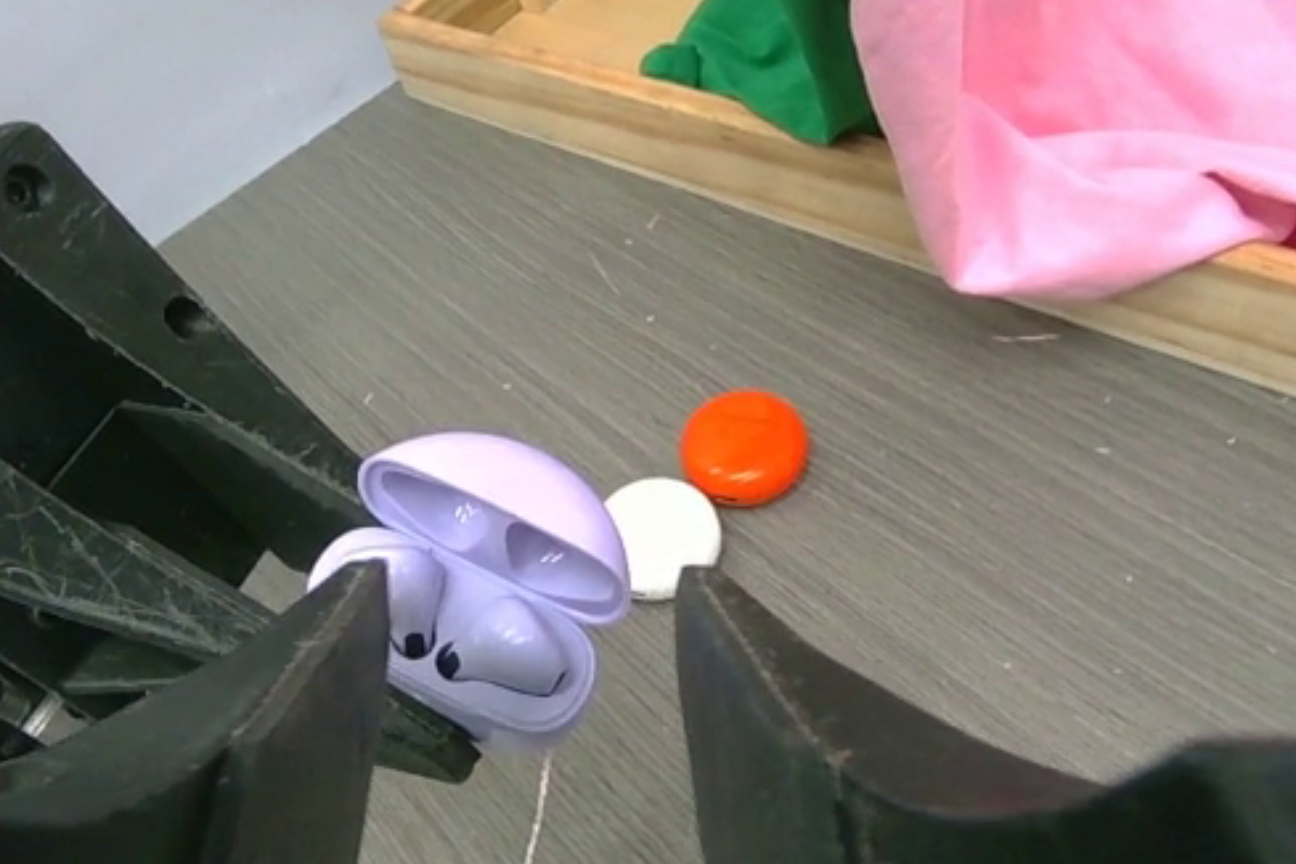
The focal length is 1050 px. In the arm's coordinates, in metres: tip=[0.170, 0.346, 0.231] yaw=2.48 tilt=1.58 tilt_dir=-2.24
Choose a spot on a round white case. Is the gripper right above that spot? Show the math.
Round white case: at (661, 536)
Spot straight below the gripper: (553, 635)
Error right in the image ~ -0.004 m
Error up in the image ~ 0.149 m
Image right, in the arm's axes = (cos(yaw), sin(yaw)) = (cos(2.48), sin(2.48)) = (-0.789, 0.614)
Image up, in the arm's axes = (-sin(yaw), cos(yaw)) = (-0.614, -0.789)
Move = error right * image right + error up * image up = -0.004 * (-0.789, 0.614) + 0.149 * (-0.614, -0.789) = (-0.088, -0.120) m
Target = tip + move = (0.170, 0.346) + (-0.088, -0.120) = (0.082, 0.226) m
Length of the move = sqrt((-0.088)**2 + (-0.120)**2) = 0.149 m
Lined up (within 0.02 m)? 0.149 >= 0.02, so no
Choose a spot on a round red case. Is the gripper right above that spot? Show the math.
Round red case: at (746, 446)
Spot straight below the gripper: (553, 635)
Error right in the image ~ 0.032 m
Error up in the image ~ 0.181 m
Image right, in the arm's axes = (cos(yaw), sin(yaw)) = (cos(2.48), sin(2.48)) = (-0.789, 0.614)
Image up, in the arm's axes = (-sin(yaw), cos(yaw)) = (-0.614, -0.789)
Move = error right * image right + error up * image up = 0.032 * (-0.789, 0.614) + 0.181 * (-0.614, -0.789) = (-0.136, -0.123) m
Target = tip + move = (0.170, 0.346) + (-0.136, -0.123) = (0.034, 0.223) m
Length of the move = sqrt((-0.136)**2 + (-0.123)**2) = 0.183 m
Lined up (within 0.02 m)? 0.183 >= 0.02, so no
